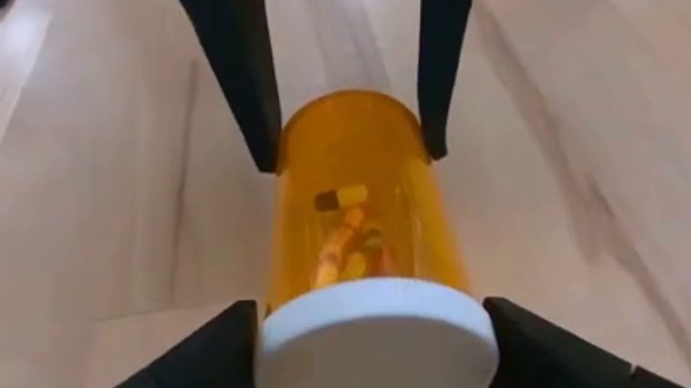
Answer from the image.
Depth reading at the point at (494,315)? Measure in cm. Answer in JSON. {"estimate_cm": 10.0}
Depth estimate for the point at (58,183), please. Measure in cm. Answer in JSON. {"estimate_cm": 17.1}
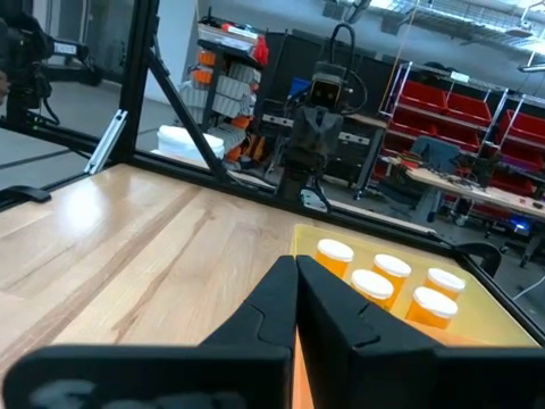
Depth reading at the point at (503,134)? Measure in cm. Answer in JSON. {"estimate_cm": 383.4}
Depth estimate for the point at (496,195), please. Measure in cm. Answer in JSON. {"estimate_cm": 251.1}
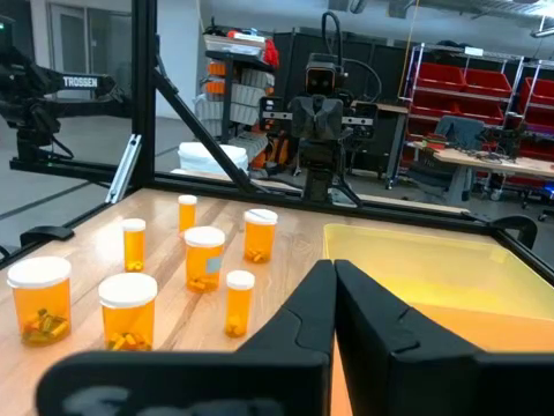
Depth reading at the point at (1,242)? Measure in cm. Answer in JSON. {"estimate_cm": 49.3}
Depth estimate for the point at (337,90), please. Measure in cm. Answer in JSON. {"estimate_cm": 58.8}
